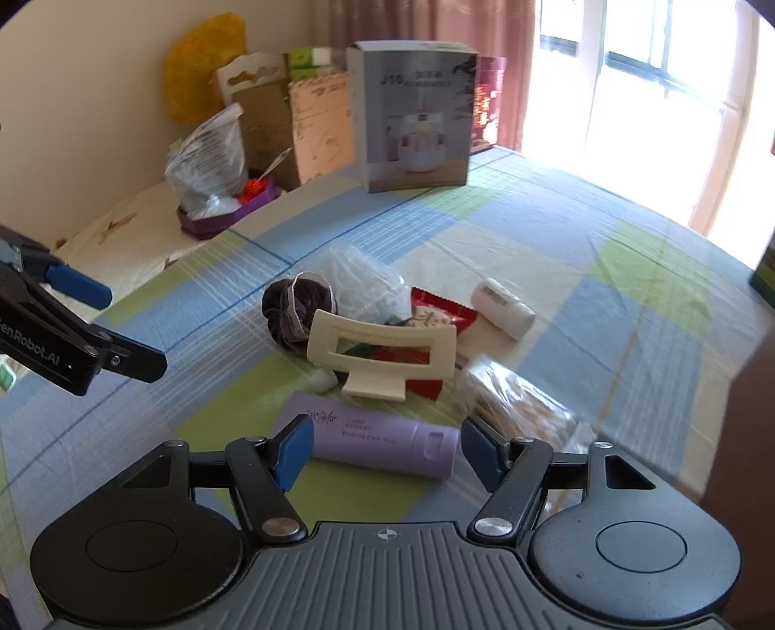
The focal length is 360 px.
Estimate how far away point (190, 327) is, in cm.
27.2
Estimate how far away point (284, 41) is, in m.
1.330
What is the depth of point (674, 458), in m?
0.180
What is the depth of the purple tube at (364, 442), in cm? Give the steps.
True size ≈ 3.1 cm
Endpoints: (359, 465), (372, 411)
Size in the image = sqrt((372 - 359)^2 + (465 - 411)^2) = 56 px
Distance = focal length * true size / size in the image = 360 * 3.1 / 56 = 19.9 cm
